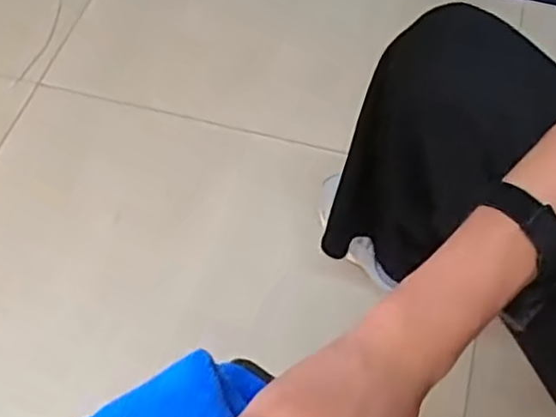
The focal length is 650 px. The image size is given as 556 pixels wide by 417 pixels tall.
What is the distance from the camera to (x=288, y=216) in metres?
1.028

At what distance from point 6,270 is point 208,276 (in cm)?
28.0

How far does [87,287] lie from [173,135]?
0.262 m

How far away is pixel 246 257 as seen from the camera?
3.379 ft

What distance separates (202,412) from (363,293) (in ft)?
2.180

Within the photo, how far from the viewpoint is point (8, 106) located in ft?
3.704

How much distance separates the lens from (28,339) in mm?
975

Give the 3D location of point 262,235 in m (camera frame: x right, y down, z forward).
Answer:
(-0.017, 0.041, 1.032)

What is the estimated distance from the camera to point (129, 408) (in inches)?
12.52

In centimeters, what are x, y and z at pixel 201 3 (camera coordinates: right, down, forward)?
(-15.5, -43.7, 140.3)

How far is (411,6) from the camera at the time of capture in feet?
4.225

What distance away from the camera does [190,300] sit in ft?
3.360

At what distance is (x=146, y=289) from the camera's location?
1024 mm

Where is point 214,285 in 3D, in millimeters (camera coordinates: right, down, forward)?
(-92, 117, 1028)

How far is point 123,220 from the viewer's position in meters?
1.032
